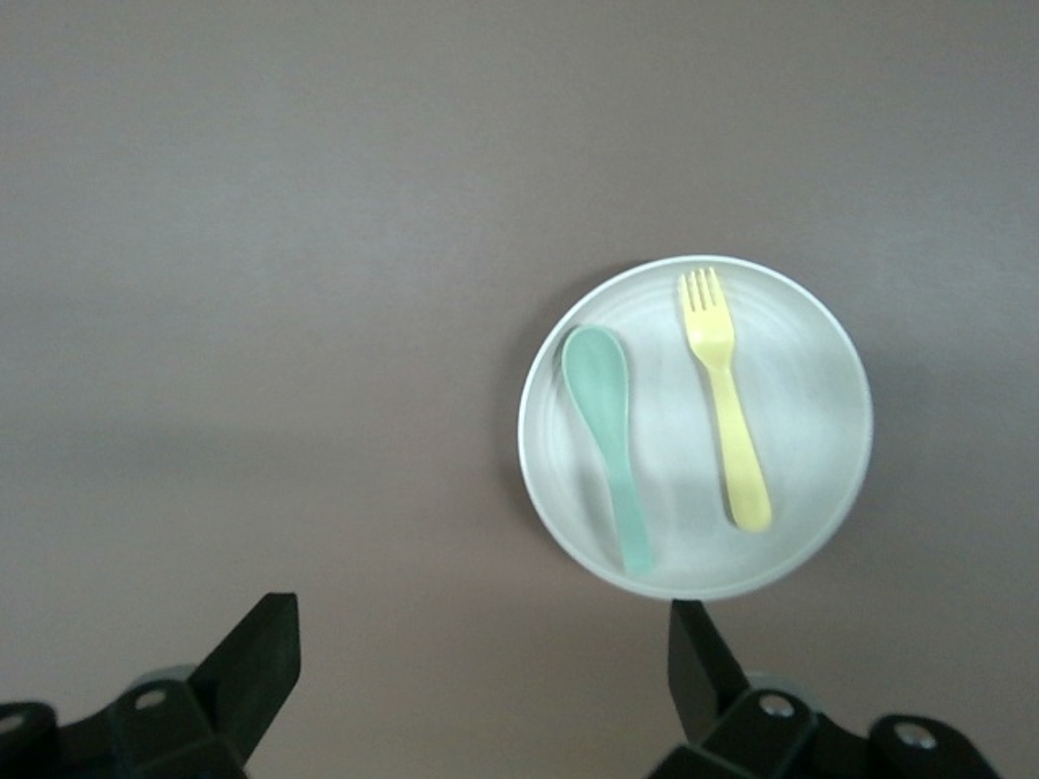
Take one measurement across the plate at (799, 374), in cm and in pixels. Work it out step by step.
Real span ≈ 20.4 cm
Edges: (518, 427), (872, 427)
Span in pixels = 872 - 518 = 354 px
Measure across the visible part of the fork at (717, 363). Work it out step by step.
Real span ≈ 16.1 cm
Edges: (695, 272), (760, 531)
Span in pixels = sqrt((760 - 695)^2 + (531 - 272)^2) = 267 px
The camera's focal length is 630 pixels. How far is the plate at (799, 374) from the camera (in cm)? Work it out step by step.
Distance = focal length * real span / span in pixels = 630 * 20.4 / 354 = 36.3 cm
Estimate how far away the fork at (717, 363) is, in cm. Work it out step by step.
Distance = focal length * real span / span in pixels = 630 * 16.1 / 267 = 38.0 cm
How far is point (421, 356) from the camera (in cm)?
37.6
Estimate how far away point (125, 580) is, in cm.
40.0
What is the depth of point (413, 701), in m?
0.410
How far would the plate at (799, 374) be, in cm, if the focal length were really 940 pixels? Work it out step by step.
Distance = focal length * real span / span in pixels = 940 * 20.4 / 354 = 54.2 cm
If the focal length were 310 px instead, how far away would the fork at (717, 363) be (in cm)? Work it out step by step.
Distance = focal length * real span / span in pixels = 310 * 16.1 / 267 = 18.7 cm
